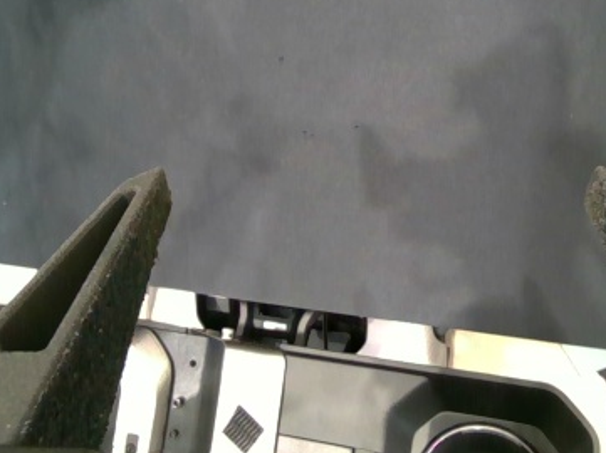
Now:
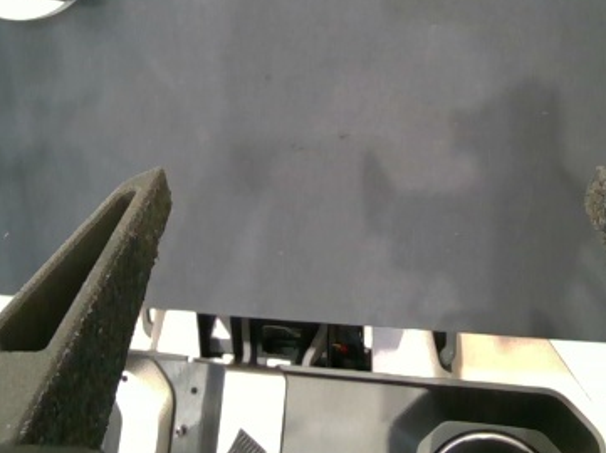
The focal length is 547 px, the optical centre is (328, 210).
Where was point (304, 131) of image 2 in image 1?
[317, 118]
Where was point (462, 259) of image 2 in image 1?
[472, 258]
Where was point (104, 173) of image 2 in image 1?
[107, 148]
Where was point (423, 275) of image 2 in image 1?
[431, 272]
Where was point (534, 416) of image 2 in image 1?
[531, 412]
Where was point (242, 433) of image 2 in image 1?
[240, 410]
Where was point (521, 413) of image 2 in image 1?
[518, 408]
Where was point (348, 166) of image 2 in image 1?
[360, 157]
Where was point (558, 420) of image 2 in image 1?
[554, 416]
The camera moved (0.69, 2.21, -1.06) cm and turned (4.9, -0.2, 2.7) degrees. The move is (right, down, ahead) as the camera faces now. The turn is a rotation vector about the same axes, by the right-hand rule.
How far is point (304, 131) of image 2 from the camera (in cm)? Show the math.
Same point in image 1: (317, 118)
Lens distortion: small
Corrected for the turn = (317, 118) rotated by (-4.9, 0.2, -2.7) degrees = (316, 166)
Parallax in y = 166 - 131 = 35 px
Pixels from centre = 166 - 210 = -44 px
Depth = (focal length * move down - pixels from centre * move ahead) / parallax = (547 * 2.21 - (-44) * (-1.06)) / 35 = (1208.87 - 46.64) / 35 = 1162.23 / 35 = 33.2 cm
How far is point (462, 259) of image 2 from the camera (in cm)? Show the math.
Same point in image 1: (472, 258)
Lens distortion: small
Corrected for the turn = (472, 258) rotated by (-4.9, 0.2, -2.7) degrees = (479, 299)
Parallax in y = 299 - 259 = 40 px
Pixels from centre = 299 - 210 = 89 px
Depth = (focal length * move down - pixels from centre * move ahead) / parallax = (547 * 2.21 - 89 * (-1.06)) / 40 = (1208.87 - (-94.34)) / 40 = 1303.21 / 40 = 32.6 cm
